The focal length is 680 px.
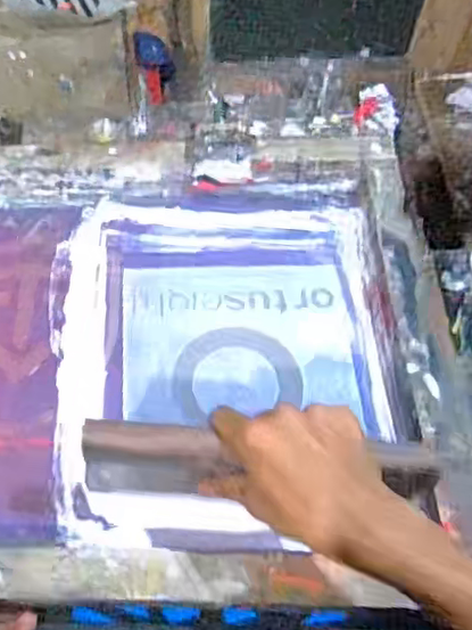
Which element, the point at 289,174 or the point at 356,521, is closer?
the point at 356,521

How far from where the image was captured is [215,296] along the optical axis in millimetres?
695

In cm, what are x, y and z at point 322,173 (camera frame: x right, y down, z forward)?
(9.0, -15.4, 75.1)

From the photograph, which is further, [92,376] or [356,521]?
[92,376]

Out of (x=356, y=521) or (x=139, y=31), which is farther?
(x=139, y=31)

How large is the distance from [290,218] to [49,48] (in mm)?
382

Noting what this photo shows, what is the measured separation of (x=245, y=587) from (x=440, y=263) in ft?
1.27

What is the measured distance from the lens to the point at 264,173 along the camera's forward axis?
2.446 ft

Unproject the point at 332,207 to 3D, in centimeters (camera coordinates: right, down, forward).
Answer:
(10.1, -11.7, 75.4)

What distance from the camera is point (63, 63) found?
0.85 m

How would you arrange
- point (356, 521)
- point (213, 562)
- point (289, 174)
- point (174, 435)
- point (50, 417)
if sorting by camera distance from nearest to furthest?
point (356, 521)
point (174, 435)
point (213, 562)
point (50, 417)
point (289, 174)

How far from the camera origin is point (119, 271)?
0.70m

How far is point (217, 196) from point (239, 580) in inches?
15.59

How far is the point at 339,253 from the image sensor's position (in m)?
0.72

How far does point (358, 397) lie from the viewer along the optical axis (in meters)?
0.65

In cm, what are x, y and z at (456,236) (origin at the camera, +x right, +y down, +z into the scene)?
(23.1, -8.6, 76.6)

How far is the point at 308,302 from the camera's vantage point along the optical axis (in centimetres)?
69.6

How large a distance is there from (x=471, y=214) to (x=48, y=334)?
46.7 centimetres

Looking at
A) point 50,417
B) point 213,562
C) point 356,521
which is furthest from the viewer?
point 50,417

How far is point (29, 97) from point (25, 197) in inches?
8.39

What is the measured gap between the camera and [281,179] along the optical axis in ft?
2.46

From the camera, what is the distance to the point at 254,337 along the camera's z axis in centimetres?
67.4

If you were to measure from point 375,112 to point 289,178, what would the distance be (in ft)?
0.38
